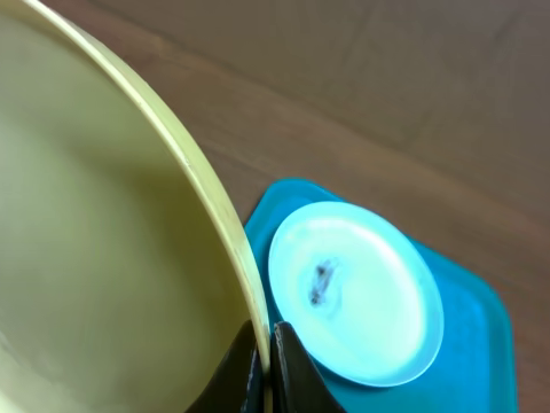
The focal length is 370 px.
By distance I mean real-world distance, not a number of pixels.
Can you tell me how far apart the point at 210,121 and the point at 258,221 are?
0.497 feet

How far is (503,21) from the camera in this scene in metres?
0.42

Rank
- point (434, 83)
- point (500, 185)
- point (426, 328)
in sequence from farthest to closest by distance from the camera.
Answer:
1. point (500, 185)
2. point (434, 83)
3. point (426, 328)

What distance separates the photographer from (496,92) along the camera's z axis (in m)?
0.48

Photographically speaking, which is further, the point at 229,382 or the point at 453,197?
the point at 453,197

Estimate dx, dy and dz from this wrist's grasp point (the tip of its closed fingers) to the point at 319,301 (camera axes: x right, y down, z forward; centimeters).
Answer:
(4.4, 5.5, 25.8)

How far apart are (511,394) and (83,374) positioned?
0.41 metres

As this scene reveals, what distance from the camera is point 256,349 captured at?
7.6 centimetres

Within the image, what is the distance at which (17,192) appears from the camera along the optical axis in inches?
4.62

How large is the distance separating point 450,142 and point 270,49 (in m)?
0.29

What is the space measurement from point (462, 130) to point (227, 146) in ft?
1.09

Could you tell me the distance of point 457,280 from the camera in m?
0.43

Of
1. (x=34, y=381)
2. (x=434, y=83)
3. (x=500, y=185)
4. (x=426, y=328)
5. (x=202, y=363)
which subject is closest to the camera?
(x=202, y=363)

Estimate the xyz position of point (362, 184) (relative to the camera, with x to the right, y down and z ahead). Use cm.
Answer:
(11.4, -2.9, 48.7)

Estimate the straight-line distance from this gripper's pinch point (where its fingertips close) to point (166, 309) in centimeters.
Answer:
3.5

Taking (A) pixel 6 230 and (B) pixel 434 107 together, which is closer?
(A) pixel 6 230

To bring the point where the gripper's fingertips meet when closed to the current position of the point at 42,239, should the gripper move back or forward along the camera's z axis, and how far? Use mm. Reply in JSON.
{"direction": "forward", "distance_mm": 26}

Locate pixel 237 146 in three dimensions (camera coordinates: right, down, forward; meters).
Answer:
(-0.045, -0.072, 0.443)

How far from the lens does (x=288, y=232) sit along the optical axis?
38.1 cm

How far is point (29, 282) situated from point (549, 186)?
655mm

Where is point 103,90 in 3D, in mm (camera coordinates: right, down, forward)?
(-44, -30, 94)

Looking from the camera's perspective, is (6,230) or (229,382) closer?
(229,382)

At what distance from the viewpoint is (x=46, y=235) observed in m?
0.12

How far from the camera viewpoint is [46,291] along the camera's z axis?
0.13m

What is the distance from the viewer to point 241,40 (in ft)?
1.64

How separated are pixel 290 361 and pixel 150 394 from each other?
0.259 ft

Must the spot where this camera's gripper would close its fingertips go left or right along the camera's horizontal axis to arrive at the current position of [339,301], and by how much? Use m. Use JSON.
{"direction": "right", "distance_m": 0.065}
